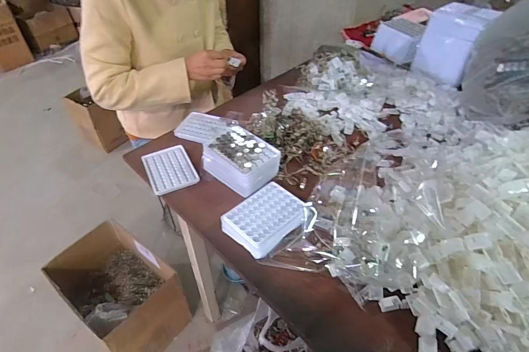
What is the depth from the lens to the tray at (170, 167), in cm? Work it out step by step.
Opposite edges: (147, 177), (192, 162)
Physical span across the line of sight ~ 10.1 cm
Span in pixels = sqrt((192 - 147)**2 + (177 - 162)**2) = 47 px
Focal length ~ 320 px
Distance from the camera = focal length * physical span / span in pixels = 320 * 10.1 / 47 = 68.8 cm
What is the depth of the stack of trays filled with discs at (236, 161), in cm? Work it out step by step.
Opposite edges: (211, 139), (271, 181)
Physical span across the line of sight ~ 14.6 cm
Span in pixels = sqrt((271 - 211)**2 + (181 - 139)**2) = 73 px
Distance from the camera = focal length * physical span / span in pixels = 320 * 14.6 / 73 = 64.0 cm
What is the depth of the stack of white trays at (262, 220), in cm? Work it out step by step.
Opposite edges: (236, 242), (291, 193)
Physical span across the line of sight ~ 12.8 cm
Span in pixels = sqrt((291 - 236)**2 + (242 - 193)**2) = 74 px
Distance from the camera = focal length * physical span / span in pixels = 320 * 12.8 / 74 = 55.4 cm
